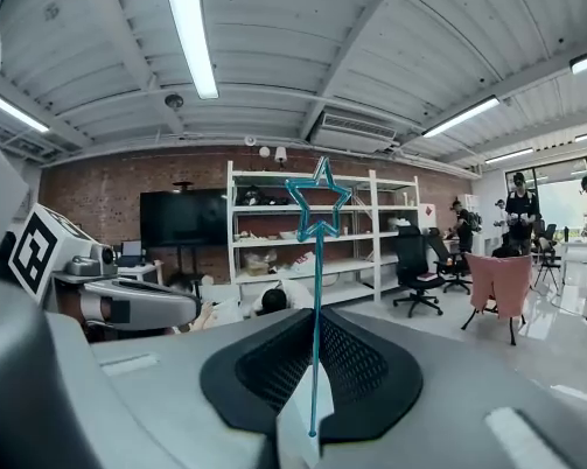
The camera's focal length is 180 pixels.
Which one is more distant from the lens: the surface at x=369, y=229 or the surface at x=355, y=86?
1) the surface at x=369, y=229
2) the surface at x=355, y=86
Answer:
1) the surface at x=369, y=229
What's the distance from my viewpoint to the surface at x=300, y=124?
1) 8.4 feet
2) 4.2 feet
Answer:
1) 8.4 feet
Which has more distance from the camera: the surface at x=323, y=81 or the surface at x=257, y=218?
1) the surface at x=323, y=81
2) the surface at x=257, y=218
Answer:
2) the surface at x=257, y=218
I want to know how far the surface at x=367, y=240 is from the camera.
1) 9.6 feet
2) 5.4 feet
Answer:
1) 9.6 feet
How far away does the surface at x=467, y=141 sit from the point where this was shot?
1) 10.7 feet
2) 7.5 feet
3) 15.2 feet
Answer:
2) 7.5 feet
